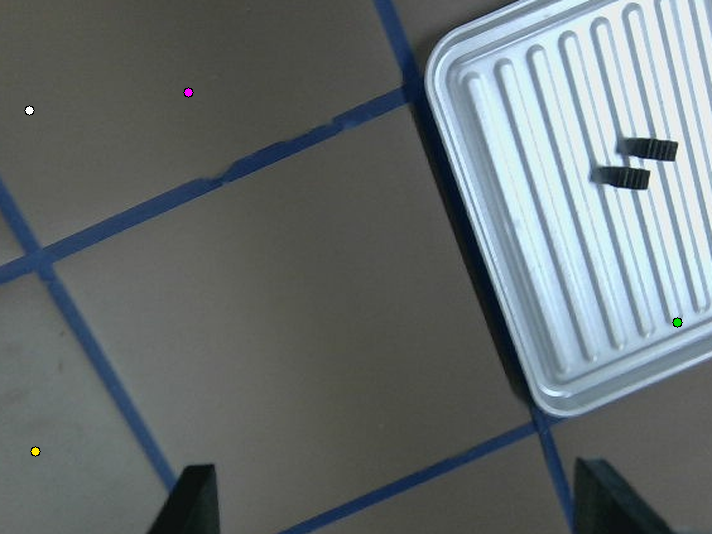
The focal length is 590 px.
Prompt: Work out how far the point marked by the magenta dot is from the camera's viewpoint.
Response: The z-distance from the camera to the point marked by the magenta dot is 32.5 centimeters.

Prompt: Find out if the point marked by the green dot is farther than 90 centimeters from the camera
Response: nope

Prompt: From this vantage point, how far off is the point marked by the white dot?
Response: The point marked by the white dot has a depth from the camera of 31.7 centimeters.

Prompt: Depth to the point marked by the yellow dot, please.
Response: From the viewpoint of this photo, the point marked by the yellow dot is 37.1 centimeters away.

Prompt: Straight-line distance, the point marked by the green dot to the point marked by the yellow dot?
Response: The point marked by the green dot and the point marked by the yellow dot are 42.9 centimeters apart.

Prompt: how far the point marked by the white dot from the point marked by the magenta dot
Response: distance from the point marked by the white dot to the point marked by the magenta dot is roughly 8.6 centimeters

